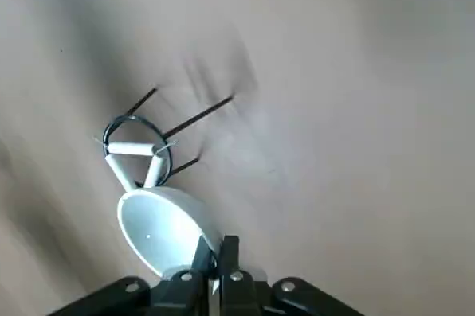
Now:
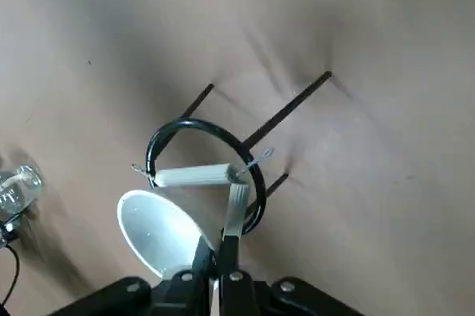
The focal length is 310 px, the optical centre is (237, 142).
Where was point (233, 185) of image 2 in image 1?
[154, 156]
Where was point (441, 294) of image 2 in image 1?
[284, 248]
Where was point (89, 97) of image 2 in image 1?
[55, 76]
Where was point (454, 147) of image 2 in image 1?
[296, 155]
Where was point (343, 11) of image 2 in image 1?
[242, 62]
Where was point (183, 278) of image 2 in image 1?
on the gripper
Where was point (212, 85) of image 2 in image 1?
[155, 89]
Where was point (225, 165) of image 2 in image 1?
[152, 145]
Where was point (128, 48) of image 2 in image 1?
[96, 48]
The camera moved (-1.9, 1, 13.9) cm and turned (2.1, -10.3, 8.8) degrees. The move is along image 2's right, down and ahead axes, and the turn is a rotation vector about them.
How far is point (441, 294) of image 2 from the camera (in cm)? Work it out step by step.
Same point in image 1: (284, 248)
Lens distortion: small
With the camera's turn undone = (284, 248) rotated by (-2.1, 10.3, -8.8) degrees = (362, 253)
Disparity in x = 362 - 441 = -79 px
Pixels from centre = 362 - 237 = 125 px
Depth = (focal length * move right - pixels from centre * move ahead) / disparity = (310 * (-1.9) - 125 * 13.9) / (-79) = (-589 - 1737.5) / (-79) = -2326.5 / (-79) = 29.4 cm
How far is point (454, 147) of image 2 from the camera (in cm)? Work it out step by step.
Same point in image 1: (296, 155)
Lens distortion: small
With the camera's turn undone = (296, 155) rotated by (-2.1, 10.3, -8.8) degrees = (359, 153)
Disparity in x = 359 - 454 = -95 px
Pixels from centre = 359 - 237 = 122 px
Depth = (focal length * move right - pixels from centre * move ahead) / disparity = (310 * (-1.9) - 122 * 13.9) / (-95) = (-589 - 1695.8) / (-95) = -2284.8 / (-95) = 24.1 cm
